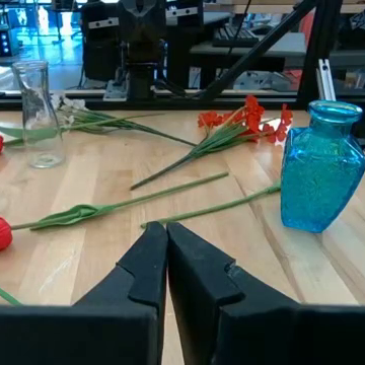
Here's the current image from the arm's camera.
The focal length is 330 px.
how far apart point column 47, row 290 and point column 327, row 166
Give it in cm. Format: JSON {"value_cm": 28.2}
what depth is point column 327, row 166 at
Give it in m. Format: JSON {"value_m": 0.332}
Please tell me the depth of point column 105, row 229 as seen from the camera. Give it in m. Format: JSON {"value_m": 0.350}
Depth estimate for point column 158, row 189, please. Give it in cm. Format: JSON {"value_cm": 43.3}
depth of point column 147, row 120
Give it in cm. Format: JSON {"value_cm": 66.6}
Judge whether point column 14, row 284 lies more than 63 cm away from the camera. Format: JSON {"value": false}
